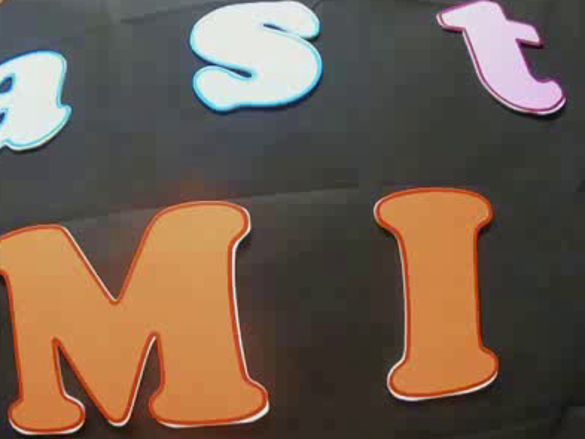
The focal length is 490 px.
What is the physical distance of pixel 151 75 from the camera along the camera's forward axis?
2.234 ft

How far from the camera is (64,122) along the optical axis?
0.662 m

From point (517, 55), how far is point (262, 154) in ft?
1.597

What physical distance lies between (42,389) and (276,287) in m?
0.354

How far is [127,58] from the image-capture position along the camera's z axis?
0.697 metres

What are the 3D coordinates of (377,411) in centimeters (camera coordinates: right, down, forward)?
(11.5, 28.2, 57.4)

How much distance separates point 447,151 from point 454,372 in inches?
13.77

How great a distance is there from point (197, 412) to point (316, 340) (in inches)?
7.41

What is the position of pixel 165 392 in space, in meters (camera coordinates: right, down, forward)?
(-0.163, 0.243, 0.552)

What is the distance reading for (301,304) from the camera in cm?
59.0

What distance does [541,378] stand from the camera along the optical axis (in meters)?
0.596

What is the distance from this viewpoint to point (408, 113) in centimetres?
66.5

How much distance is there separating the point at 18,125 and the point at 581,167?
34.65 inches

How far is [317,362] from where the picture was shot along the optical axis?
579 mm

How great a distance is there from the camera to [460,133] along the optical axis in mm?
661

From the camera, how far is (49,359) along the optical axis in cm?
54.9

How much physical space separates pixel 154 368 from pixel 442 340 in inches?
15.02

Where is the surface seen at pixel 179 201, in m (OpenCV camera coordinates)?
(-0.146, -0.031, 0.615)
